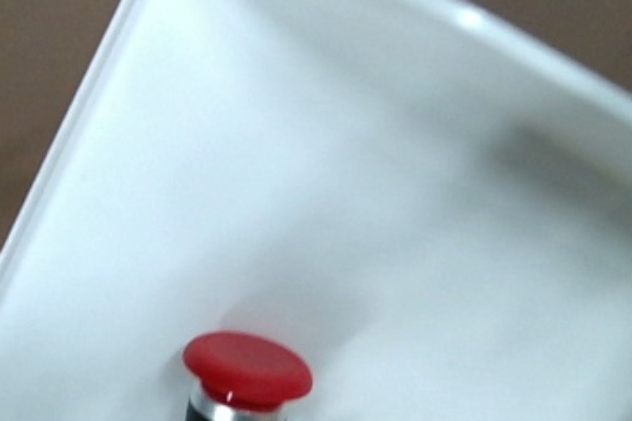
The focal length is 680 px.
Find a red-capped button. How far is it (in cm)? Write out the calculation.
Position in the image: (247, 371)
Endpoints: (183, 354), (309, 390)
Size in pixels = √((309 − 183)² + (390 − 354)²) = 131 px
True size ≈ 3.9 cm
Distance from the camera = focal length × true size / size in pixels = 680 × 3.9 / 131 = 20.2 cm
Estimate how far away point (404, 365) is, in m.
0.23
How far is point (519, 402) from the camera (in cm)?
23.9
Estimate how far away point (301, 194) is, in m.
0.22
